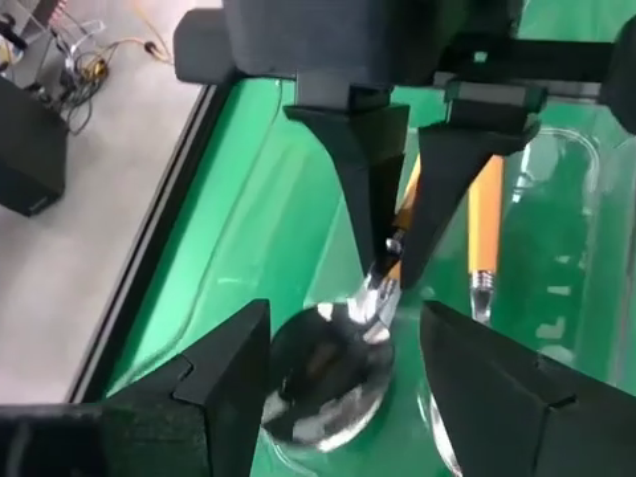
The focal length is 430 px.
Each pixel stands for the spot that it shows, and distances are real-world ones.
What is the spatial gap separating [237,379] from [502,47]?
0.123 m

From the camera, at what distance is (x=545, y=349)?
20.7cm

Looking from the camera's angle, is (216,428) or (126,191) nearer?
(216,428)

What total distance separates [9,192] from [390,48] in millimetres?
2480

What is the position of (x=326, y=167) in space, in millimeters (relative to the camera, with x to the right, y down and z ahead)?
(6, -52, 317)

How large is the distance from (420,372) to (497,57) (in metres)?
0.156

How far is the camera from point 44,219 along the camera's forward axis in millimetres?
2138

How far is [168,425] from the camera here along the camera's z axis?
0.149 ft

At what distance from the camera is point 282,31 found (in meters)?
0.092

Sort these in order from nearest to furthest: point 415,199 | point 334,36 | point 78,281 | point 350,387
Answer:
point 334,36, point 415,199, point 350,387, point 78,281

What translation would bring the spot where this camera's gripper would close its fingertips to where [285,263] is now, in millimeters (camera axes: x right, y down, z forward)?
(-30, -3, 187)

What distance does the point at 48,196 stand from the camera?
2.128 meters

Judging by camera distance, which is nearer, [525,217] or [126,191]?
[525,217]

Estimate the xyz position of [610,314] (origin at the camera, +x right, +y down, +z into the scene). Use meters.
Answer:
(0.136, 0.036, 0.201)

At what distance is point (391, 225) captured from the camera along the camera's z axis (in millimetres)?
182

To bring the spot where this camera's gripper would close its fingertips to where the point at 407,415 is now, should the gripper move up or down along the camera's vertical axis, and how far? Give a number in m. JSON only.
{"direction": "down", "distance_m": 0.070}

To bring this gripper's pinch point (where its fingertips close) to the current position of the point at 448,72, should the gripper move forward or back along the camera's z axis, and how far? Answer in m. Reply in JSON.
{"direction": "forward", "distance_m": 0.029}

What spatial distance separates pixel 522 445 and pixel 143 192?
1.991 meters

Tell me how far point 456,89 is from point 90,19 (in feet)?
11.802

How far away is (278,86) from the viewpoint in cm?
38.2

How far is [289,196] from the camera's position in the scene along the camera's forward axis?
1.052 ft

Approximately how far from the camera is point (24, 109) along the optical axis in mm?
2196

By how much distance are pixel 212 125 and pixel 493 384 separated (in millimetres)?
371

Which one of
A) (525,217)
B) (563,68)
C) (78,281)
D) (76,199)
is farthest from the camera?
(76,199)

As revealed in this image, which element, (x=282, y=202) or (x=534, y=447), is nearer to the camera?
(x=534, y=447)

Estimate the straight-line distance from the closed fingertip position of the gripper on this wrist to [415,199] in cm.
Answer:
6.3

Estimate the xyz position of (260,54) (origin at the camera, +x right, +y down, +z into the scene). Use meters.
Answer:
(-0.013, -0.042, 0.098)
